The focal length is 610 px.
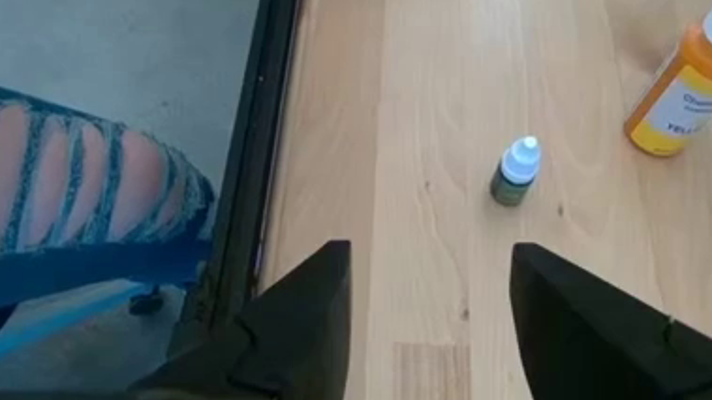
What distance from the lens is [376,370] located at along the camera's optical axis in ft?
0.91

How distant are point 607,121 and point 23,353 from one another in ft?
3.49

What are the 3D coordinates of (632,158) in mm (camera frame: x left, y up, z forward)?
(-151, 23, 327)

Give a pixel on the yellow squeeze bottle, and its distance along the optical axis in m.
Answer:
[699,68], 0.269 m

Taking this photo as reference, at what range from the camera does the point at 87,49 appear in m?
1.37

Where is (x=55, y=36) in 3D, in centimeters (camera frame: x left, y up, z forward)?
(68.1, 37.2, 138.8)

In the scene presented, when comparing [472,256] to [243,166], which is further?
[243,166]

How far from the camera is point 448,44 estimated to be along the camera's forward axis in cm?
36.2

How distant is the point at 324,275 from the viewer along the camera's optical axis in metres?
0.09

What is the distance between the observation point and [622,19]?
374 mm

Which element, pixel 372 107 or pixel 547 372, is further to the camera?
pixel 372 107

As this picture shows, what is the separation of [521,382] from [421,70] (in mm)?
180

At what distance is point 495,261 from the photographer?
0.30 meters

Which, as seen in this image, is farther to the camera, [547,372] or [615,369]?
[547,372]

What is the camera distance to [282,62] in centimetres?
35.2

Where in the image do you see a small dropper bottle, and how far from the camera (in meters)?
(513,169), 0.287 meters

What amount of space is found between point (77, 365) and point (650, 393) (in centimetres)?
114.4

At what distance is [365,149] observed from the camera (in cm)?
32.9

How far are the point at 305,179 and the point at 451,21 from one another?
5.52 inches
